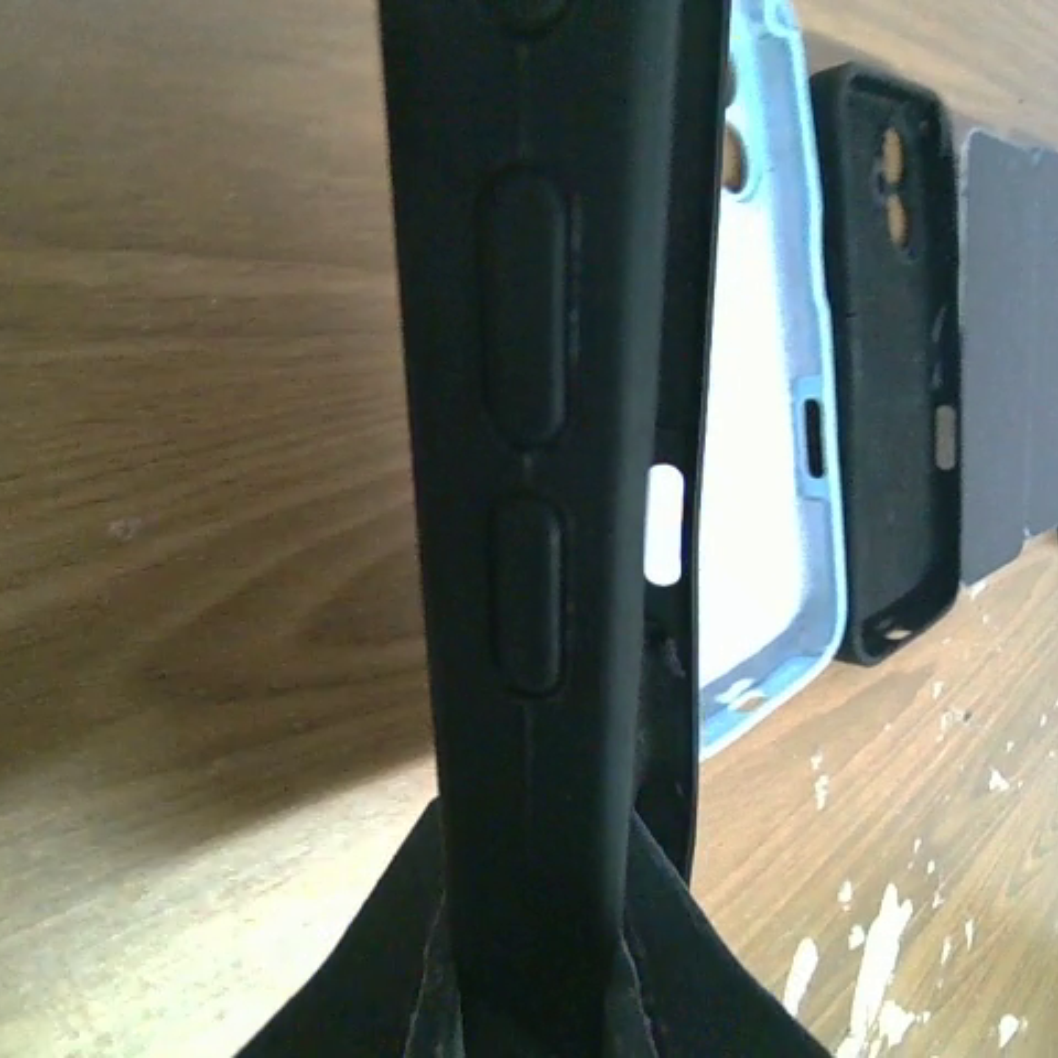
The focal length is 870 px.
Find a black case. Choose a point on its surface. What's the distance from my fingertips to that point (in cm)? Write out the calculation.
Where the fingertips would meet: pixel (532, 848), depth ≈ 9.5 cm
Black case: pixel (893, 296), depth ≈ 24.0 cm
Ahead = object depth - fingertip depth = 24.0 - 9.5 = 14.5 cm
Right of the fingertips ≈ 10.2 cm
Down from the fingertips ≈ -10.2 cm
Total distance = sqrt(ahead^2 + right^2 + down^2) = sqrt(14.5^2 + 10.2^2 + (-10.2)^2) = 20.5 cm
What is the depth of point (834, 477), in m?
0.204
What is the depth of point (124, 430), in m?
0.102
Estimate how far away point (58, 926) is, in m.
0.100
